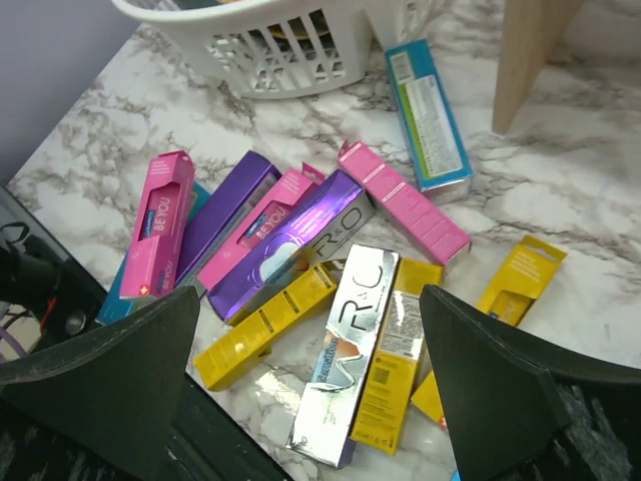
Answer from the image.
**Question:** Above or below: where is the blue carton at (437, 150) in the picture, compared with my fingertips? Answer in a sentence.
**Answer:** The blue carton at (437, 150) appears above the fingertips in the picture.

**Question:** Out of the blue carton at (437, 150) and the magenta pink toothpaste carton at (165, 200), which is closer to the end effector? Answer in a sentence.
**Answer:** My pick is the blue carton.

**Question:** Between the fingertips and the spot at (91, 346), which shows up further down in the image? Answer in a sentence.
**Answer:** In the image, the spot at (91, 346) appears further down.

